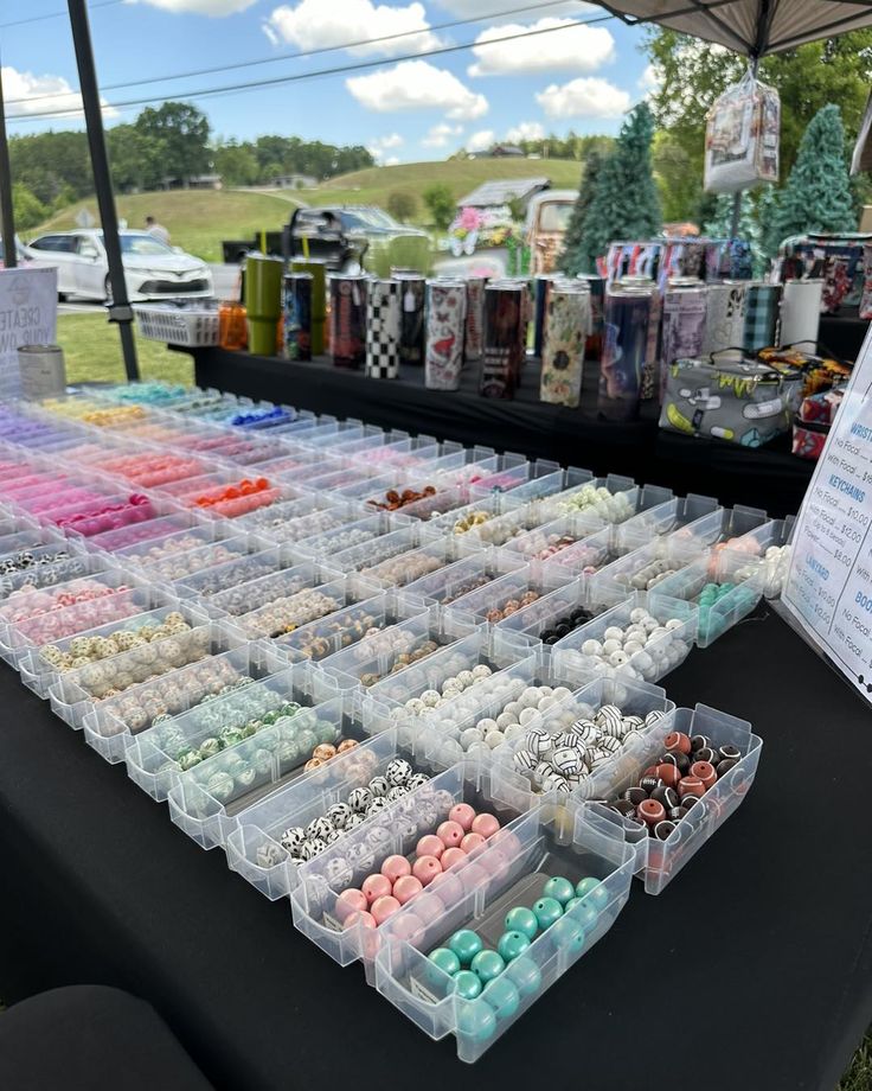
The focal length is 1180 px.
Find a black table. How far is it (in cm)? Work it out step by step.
Location: (521, 425)
Endpoints: (194, 358), (806, 482)
Size in the image = √((806 - 194)² + (482 - 358)²) = 624 px
Physical size ≈ 117.1 cm
Depth = focal length × physical size / size in the image = 1180 × 117.1 / 624 = 221.4 cm
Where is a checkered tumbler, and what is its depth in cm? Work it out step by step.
Location: (383, 329)
Endpoints: (382, 377), (385, 280)
Size in the image = √((385 - 382)² + (377 - 280)²) = 97 px
Physical size ≈ 19.9 cm
Depth = focal length × physical size / size in the image = 1180 × 19.9 / 97 = 242.1 cm
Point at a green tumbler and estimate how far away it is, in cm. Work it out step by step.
Location: (263, 301)
Endpoints: (262, 254), (262, 355)
Size in the image = 355 - 254 = 101 px
Physical size ≈ 22.7 cm
Depth = focal length × physical size / size in the image = 1180 × 22.7 / 101 = 265.2 cm
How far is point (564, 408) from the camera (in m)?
2.168
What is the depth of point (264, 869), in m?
1.262
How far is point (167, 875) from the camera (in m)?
1.284
